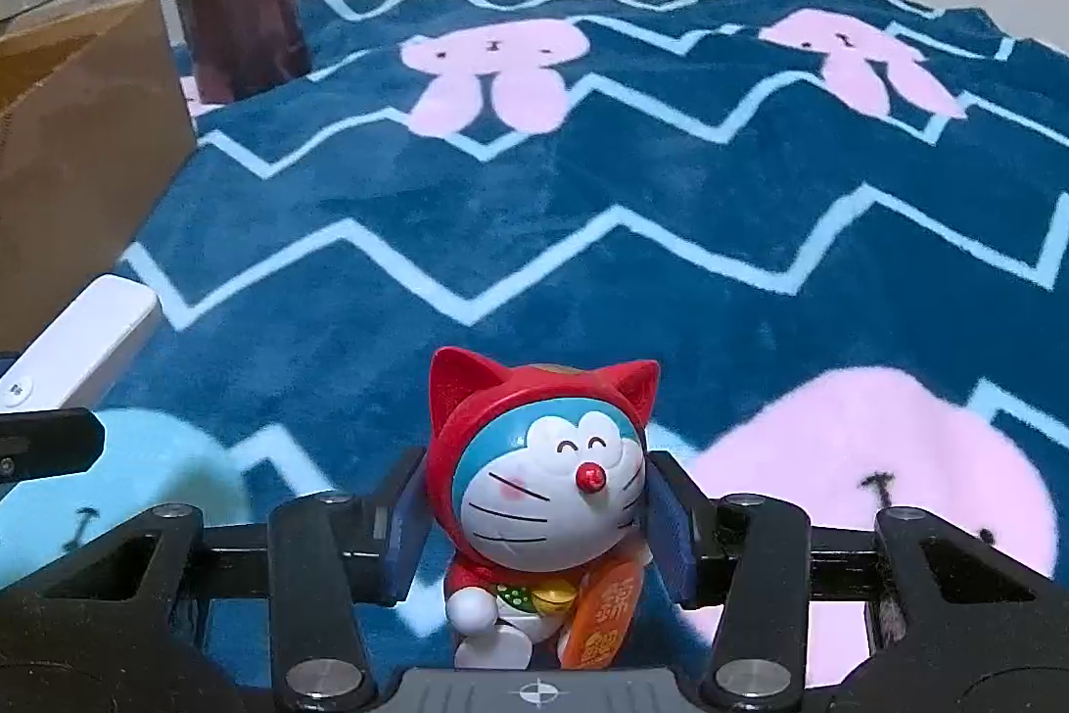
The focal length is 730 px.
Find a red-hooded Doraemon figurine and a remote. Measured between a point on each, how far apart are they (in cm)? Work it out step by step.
Red-hooded Doraemon figurine: at (536, 460), depth ≈ 11.6 cm
Remote: at (69, 367), depth ≈ 18.5 cm
Offset across the image ≈ 13.9 cm
Depth offset = 18.5 - 11.6 = 6.9 cm
Straight-line distance = √(offset across the image² + depth offset²) = √(13.9² + 6.9²) = 15.5 cm
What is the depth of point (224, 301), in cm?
36.2
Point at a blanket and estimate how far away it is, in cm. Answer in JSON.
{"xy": [901, 257], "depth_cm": 34.1}
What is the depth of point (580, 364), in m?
0.309
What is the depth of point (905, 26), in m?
0.615
